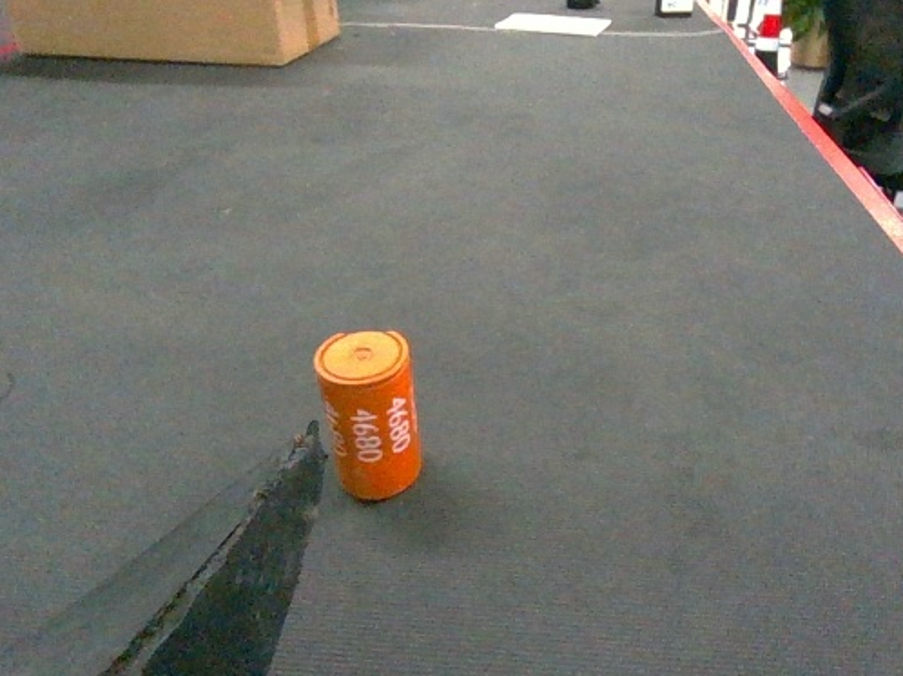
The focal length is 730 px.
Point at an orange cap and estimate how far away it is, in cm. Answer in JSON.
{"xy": [368, 414], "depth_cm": 34.9}
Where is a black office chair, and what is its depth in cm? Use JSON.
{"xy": [898, 64], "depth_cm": 180.7}
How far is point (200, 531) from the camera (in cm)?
8.0
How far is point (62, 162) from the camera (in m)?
0.80
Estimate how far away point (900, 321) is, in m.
0.55
